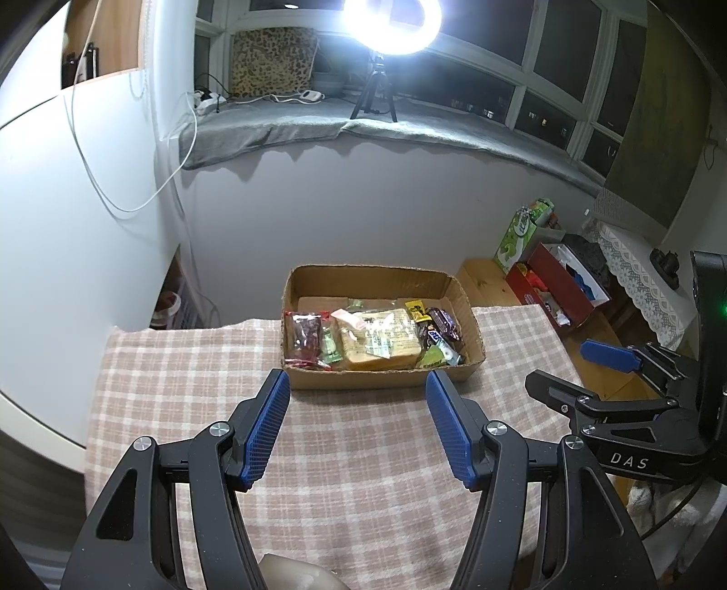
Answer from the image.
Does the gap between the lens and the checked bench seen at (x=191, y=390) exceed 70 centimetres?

no

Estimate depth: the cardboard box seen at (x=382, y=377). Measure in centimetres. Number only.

31.7

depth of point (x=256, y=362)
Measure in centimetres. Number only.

35.7

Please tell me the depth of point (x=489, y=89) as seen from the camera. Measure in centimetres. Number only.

111.3

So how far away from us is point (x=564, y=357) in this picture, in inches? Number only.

16.6

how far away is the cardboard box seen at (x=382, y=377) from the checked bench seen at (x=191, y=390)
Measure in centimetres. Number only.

25.2

